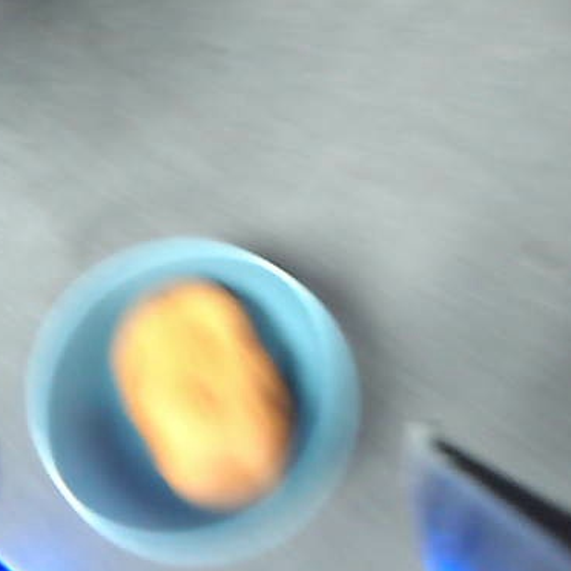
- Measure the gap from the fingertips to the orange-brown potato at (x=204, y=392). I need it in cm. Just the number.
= 12.6
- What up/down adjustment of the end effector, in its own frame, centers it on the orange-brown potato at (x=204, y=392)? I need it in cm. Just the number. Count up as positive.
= -5.0
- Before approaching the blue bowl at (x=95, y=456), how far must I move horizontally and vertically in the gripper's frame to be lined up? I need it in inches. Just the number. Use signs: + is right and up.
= [-1.9, -3.4]
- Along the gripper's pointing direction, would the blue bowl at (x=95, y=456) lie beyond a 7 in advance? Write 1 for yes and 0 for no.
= 0
